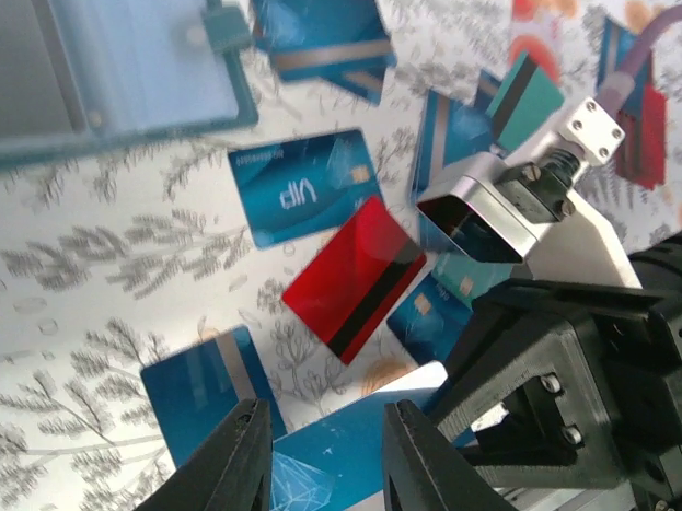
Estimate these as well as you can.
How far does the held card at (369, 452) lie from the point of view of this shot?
17.8 cm
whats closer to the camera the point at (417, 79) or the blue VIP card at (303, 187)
The blue VIP card at (303, 187)
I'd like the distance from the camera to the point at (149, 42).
21.8 cm
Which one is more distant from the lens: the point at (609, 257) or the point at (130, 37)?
The point at (130, 37)
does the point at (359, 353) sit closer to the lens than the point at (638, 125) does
Yes
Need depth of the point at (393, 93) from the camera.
30.0 cm
